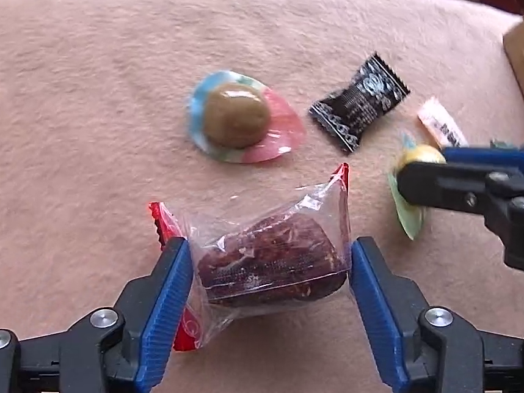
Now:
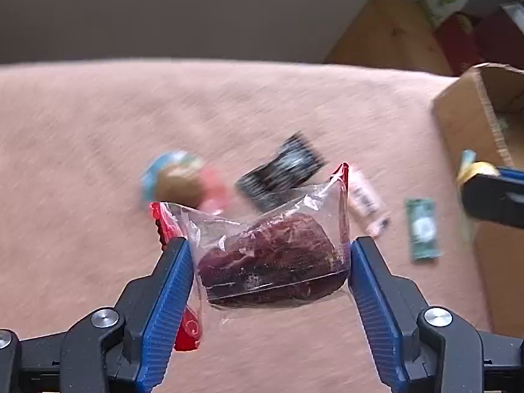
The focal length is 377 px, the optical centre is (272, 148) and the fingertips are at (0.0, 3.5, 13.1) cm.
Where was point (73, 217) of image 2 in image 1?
[93, 158]
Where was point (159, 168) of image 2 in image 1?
[208, 92]
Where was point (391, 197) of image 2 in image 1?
[476, 136]
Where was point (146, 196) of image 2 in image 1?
[192, 127]
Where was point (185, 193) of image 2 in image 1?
[245, 122]
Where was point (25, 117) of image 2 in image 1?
[30, 34]
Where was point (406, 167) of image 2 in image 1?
[487, 105]
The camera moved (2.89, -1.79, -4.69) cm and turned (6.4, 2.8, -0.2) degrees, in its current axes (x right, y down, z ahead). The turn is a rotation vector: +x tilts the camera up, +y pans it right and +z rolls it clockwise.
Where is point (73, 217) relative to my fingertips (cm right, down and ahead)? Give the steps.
In image 1: (93, 158)
Lens distortion: too large to triangulate
Depth by eye ≈ 17.8 cm
Right of the camera ≈ -10.5 cm
Down from the camera ≈ 3.7 cm
Offset = (right, down, depth) − fingertips = (-10.5, 3.7, 17.8) − (0.0, 3.5, 13.1) = (-10.5, 0.2, 4.7) cm
If I closed now, would that point be between the fingertips? no
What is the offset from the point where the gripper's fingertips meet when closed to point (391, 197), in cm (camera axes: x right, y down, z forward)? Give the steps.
In image 1: (476, 136)
Lens distortion: too large to triangulate
Depth by eye ≈ 25.8 cm
Right of the camera ≈ 8.6 cm
Down from the camera ≈ 3.4 cm
Offset = (right, down, depth) − fingertips = (8.6, 3.4, 25.8) − (0.0, 3.5, 13.1) = (8.6, -0.1, 12.7) cm
If I closed now, would that point be between the fingertips? no
